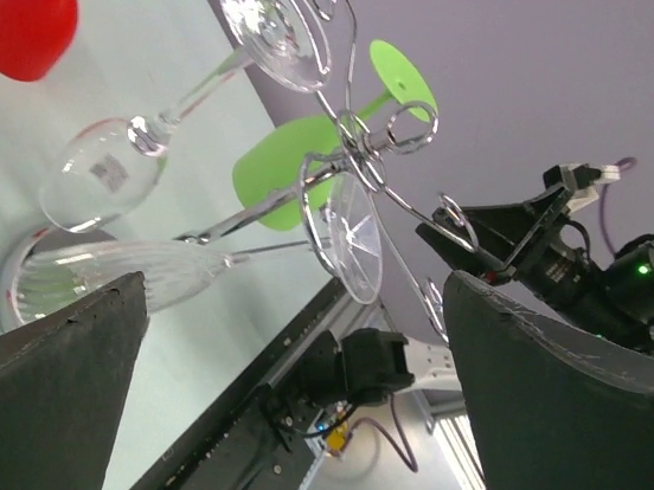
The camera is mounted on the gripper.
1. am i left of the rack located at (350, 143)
Yes
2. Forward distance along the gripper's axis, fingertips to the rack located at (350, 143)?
5.9 in.
